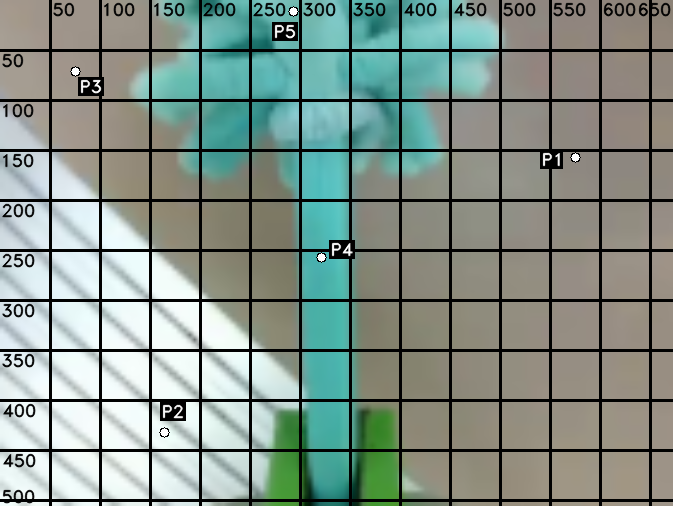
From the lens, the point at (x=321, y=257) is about 4.4 inches away.
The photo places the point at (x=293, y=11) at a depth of 3.8 inches.
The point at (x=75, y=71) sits 9.9 inches from the camera.
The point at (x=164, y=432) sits 18.0 inches from the camera.
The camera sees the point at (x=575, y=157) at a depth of 10.9 inches.
